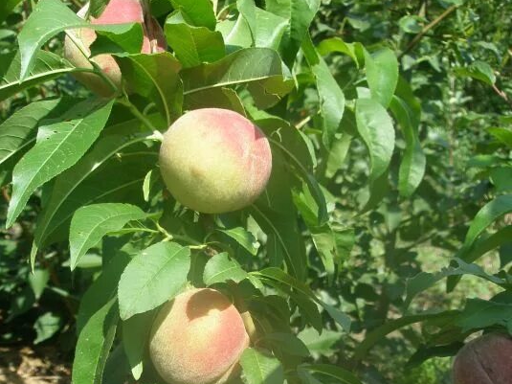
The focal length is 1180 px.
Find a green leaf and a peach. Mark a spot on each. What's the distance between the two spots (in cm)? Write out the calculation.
Green leaf: pixel (97, 335), depth ≈ 74.5 cm
Peach: pixel (214, 160), depth ≈ 70.7 cm
Gap across the image ≈ 12.9 cm
Depth gap = 74.5 − 70.7 = 3.8 cm
Straight-line distance = √(gap across the image² + depth gap²) = √(12.9² + 3.8²) = 13.4 cm
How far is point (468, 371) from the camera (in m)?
0.788
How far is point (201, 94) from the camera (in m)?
0.760
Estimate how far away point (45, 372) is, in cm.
171.9
